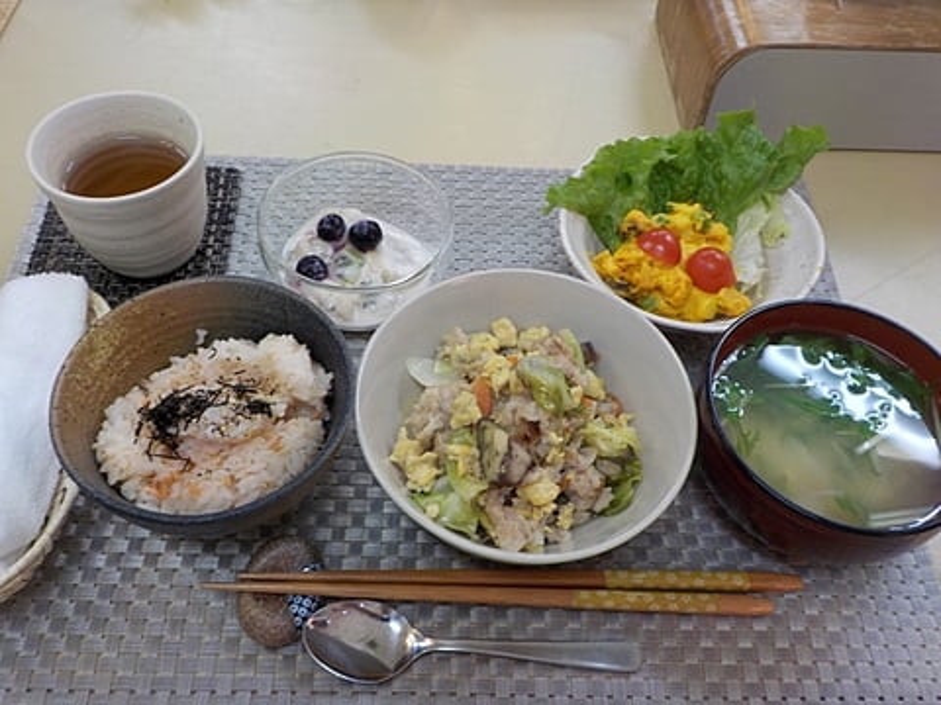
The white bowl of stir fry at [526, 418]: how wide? 142mm
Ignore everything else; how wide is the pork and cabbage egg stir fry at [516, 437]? 97mm
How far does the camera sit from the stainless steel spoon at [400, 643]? 469mm
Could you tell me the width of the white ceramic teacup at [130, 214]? 76mm
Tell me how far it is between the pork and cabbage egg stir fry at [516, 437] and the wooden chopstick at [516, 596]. 64mm
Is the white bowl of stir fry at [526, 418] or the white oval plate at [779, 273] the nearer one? the white bowl of stir fry
